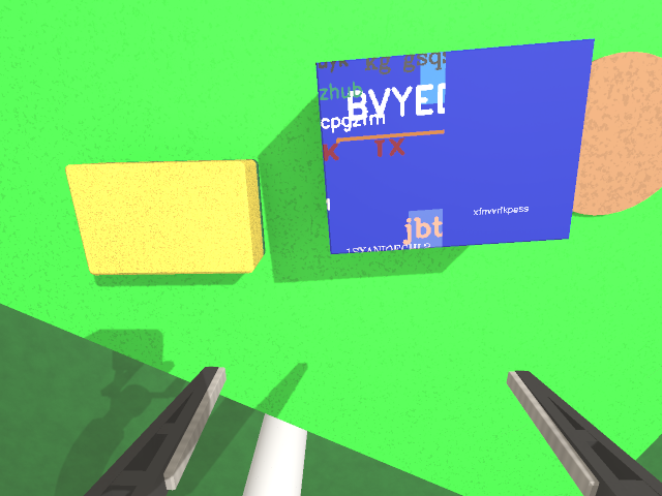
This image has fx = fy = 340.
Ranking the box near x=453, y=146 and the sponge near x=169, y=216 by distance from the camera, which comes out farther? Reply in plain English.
Looks like the sponge.

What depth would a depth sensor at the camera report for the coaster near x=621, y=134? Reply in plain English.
Looks like 223 millimeters.

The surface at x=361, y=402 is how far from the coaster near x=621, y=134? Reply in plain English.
About 275 millimeters.

